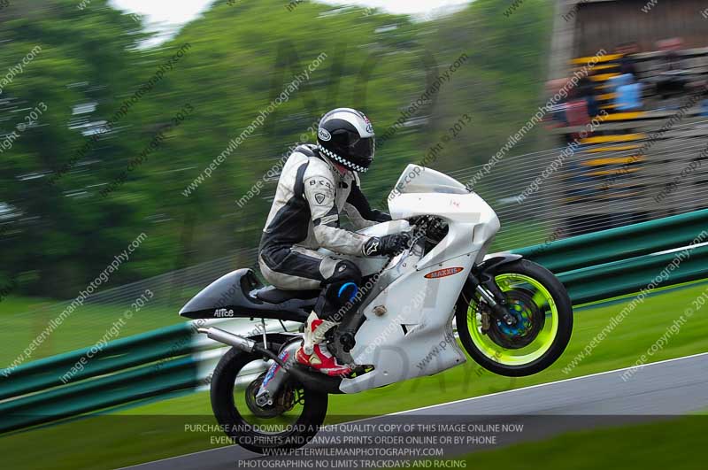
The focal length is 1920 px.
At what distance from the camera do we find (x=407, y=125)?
31.3 meters

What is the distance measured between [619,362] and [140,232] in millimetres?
18429

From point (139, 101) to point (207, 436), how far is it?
70.5ft

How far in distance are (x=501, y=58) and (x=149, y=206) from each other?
7181 mm

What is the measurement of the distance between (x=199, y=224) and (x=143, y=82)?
626 centimetres

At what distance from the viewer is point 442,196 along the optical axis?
11.6m

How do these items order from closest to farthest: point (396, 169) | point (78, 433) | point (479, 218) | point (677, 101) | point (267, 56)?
point (479, 218), point (78, 433), point (677, 101), point (396, 169), point (267, 56)

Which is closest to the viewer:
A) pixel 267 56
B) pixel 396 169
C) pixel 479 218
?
pixel 479 218

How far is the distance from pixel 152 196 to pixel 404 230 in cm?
2086

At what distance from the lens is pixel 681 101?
2097 cm

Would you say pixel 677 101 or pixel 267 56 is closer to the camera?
pixel 677 101

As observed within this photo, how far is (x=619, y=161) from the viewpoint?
20000 mm

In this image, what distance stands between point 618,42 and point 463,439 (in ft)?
46.6

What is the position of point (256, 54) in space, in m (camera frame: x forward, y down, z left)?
(35.72, -3.36, 1.82)

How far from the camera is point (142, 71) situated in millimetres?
36250

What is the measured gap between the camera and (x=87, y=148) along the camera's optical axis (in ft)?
111

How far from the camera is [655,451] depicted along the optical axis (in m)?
9.15

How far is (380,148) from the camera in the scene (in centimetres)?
3034

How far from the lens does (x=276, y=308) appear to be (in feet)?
40.1

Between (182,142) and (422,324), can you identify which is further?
(182,142)

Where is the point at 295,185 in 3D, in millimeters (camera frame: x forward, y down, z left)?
(11805, -305, 362)

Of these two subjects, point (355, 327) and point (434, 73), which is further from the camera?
point (434, 73)

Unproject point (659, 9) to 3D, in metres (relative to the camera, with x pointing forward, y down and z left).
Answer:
(25.31, -2.98, -4.03)
